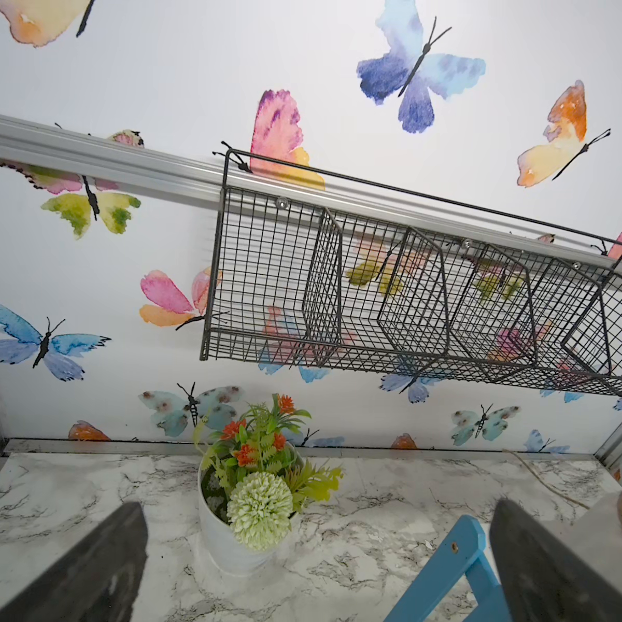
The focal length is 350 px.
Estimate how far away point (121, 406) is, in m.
0.523
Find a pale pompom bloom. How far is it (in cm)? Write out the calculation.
Position in the image: (260, 504)
Edge pixels: (227, 507), (290, 514)
Apparent span = √((290 - 227)² + (514 - 507)²) = 63 px
Physical span ≈ 6.1 cm
Depth = focal length × physical span / apparent span = 350 × 6.1 / 63 = 33.9 cm
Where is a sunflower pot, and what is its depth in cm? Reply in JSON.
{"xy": [613, 538], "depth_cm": 18.5}
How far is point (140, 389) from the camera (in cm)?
51.4
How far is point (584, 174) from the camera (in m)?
0.465
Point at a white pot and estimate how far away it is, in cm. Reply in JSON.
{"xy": [236, 560], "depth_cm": 39.4}
